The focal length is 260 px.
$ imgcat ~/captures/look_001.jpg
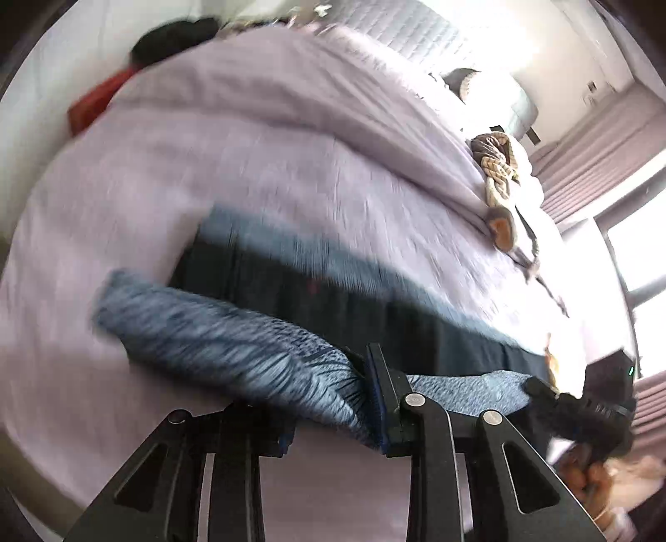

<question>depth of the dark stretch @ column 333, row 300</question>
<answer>24.7 cm.</answer>
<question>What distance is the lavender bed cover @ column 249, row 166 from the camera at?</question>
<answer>26.0 cm.</answer>
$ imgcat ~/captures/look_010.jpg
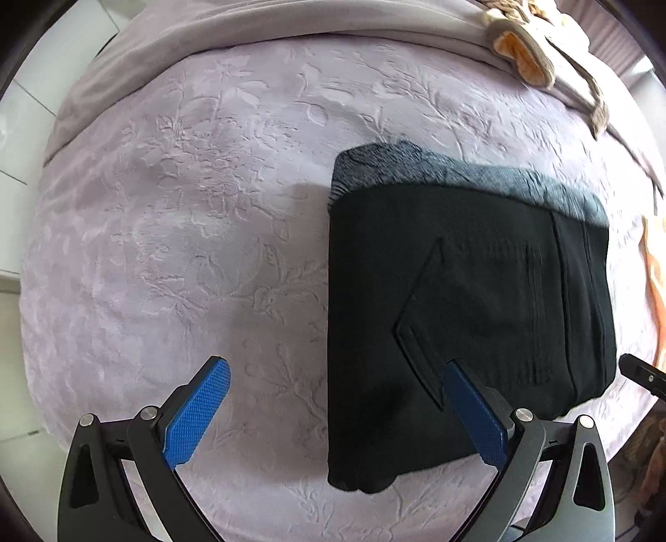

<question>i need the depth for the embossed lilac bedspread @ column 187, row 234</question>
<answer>17.3 cm.</answer>
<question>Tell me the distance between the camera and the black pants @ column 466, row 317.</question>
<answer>12.8 cm.</answer>
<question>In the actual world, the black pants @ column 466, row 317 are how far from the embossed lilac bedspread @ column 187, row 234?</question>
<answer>20.1 cm.</answer>
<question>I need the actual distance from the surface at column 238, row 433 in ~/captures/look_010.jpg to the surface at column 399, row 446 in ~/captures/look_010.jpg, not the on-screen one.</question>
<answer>12.1 cm.</answer>
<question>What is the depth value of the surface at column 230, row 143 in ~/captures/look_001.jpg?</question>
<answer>26.2 cm.</answer>
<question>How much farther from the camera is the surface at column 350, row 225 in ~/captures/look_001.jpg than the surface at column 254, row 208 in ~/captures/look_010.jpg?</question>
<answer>12.3 cm.</answer>
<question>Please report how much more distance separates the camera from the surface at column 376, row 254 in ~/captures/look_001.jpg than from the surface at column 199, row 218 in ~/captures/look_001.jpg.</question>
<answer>8.5 cm.</answer>
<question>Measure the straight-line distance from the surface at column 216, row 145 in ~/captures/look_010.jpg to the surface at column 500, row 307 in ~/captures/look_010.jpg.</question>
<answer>24.5 cm.</answer>
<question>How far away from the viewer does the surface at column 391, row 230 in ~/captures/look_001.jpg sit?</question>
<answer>33.0 cm.</answer>
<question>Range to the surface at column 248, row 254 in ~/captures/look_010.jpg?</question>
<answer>17.2 cm.</answer>
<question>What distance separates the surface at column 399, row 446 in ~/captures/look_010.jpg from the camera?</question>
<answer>10.9 cm.</answer>
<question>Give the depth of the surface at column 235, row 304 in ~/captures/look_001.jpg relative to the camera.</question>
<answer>19.4 cm.</answer>
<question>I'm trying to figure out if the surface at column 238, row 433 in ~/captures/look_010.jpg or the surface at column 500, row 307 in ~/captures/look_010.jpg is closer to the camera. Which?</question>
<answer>The surface at column 500, row 307 in ~/captures/look_010.jpg.</answer>
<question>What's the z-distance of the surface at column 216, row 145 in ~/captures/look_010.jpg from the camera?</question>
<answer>17.9 cm.</answer>
